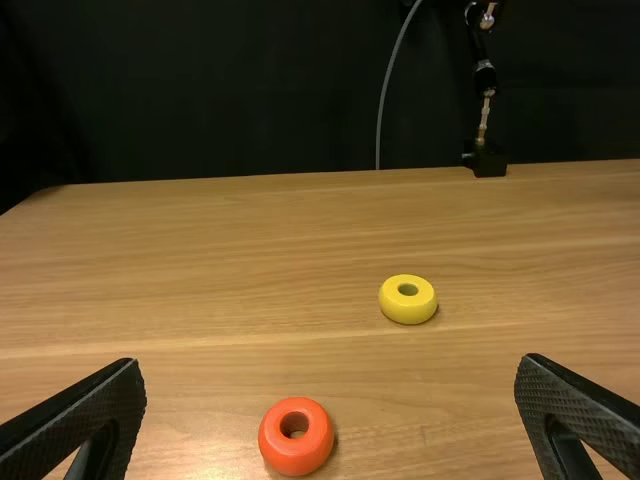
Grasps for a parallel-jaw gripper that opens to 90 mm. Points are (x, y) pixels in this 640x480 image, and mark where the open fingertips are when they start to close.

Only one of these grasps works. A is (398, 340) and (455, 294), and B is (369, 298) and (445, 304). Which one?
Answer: B

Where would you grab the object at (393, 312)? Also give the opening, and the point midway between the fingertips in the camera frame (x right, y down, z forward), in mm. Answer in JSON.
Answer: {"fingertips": [[367, 300], [449, 311]], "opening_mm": 68, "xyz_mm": [71, 57, 328]}

